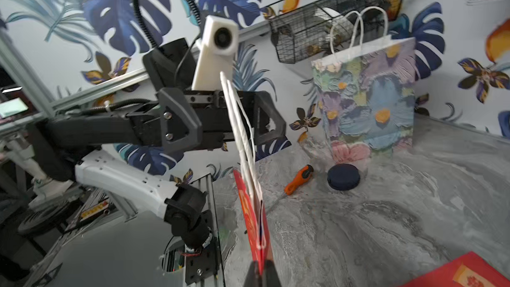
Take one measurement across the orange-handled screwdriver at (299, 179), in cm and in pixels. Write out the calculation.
Physical size ~ 10.8 cm
Endpoints: (286, 193), (312, 167)
Size in pixels = sqrt((312 - 286)**2 + (193 - 167)**2) = 37 px
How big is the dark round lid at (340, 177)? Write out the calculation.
Physical size ~ 7.9 cm
Endpoints: (327, 177), (359, 177)
Size in pixels = 359 - 327 = 32 px
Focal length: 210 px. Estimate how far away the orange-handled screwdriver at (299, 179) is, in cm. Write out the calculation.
Distance from the camera = focal length * physical size / size in pixels = 210 * 10.8 / 37 = 61.3 cm
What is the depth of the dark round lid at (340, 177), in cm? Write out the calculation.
Distance from the camera = focal length * physical size / size in pixels = 210 * 7.9 / 32 = 51.8 cm
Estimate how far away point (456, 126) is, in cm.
62.8
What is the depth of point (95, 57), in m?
0.57
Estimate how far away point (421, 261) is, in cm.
35.3
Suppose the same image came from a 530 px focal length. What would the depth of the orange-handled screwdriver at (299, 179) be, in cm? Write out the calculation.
Distance from the camera = focal length * physical size / size in pixels = 530 * 10.8 / 37 = 154.7 cm
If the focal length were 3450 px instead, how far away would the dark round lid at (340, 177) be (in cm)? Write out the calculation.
Distance from the camera = focal length * physical size / size in pixels = 3450 * 7.9 / 32 = 851.7 cm
